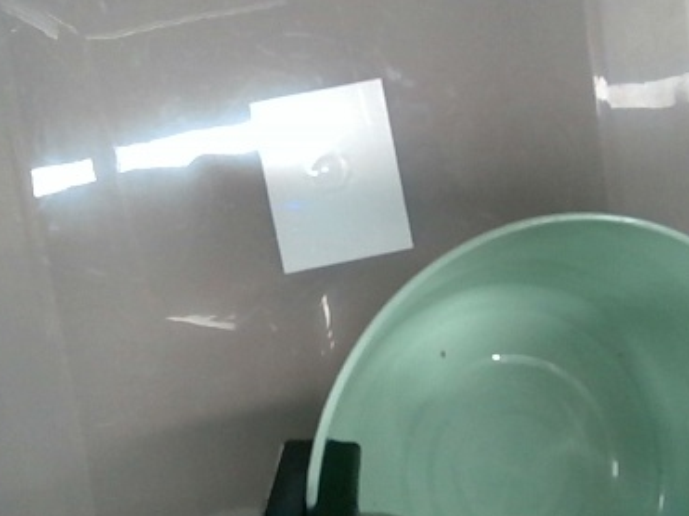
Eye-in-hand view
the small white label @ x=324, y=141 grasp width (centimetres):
3.5
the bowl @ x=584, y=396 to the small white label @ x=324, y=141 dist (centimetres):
9.7
